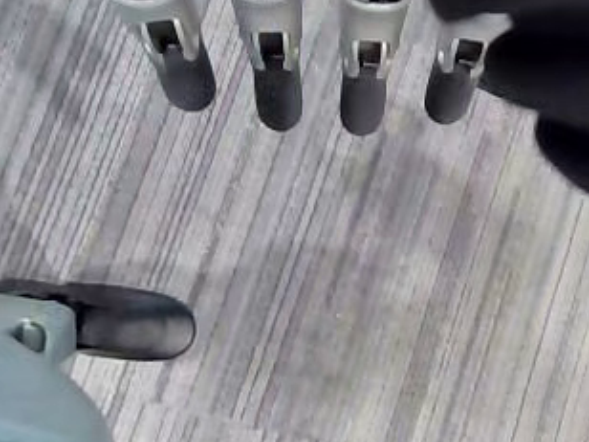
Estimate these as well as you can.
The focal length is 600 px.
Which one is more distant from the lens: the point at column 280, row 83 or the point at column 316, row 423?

The point at column 316, row 423.

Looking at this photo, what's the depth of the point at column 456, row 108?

17.6 centimeters.

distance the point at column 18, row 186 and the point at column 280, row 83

46.9 centimeters.

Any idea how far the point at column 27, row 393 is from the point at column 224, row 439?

43.3 centimeters.

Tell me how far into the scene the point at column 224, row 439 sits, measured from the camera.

60.4 centimeters.

